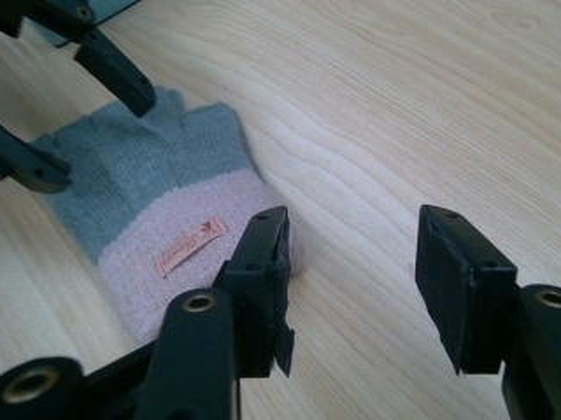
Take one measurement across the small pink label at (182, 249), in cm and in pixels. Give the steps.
Real size: about 3.2 cm
Edge pixels: (158, 267), (222, 221)
Size in pixels = sqrt((222 - 158)^2 + (267 - 221)^2) = 79 px
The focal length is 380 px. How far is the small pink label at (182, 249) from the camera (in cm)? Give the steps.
Distance = focal length * real size / size in pixels = 380 * 3.2 / 79 = 15.4 cm
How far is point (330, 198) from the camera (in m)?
0.21
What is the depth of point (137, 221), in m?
0.17
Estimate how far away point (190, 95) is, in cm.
25.1
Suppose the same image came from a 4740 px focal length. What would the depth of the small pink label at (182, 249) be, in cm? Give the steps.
Distance = focal length * real size / size in pixels = 4740 * 3.2 / 79 = 192.0 cm
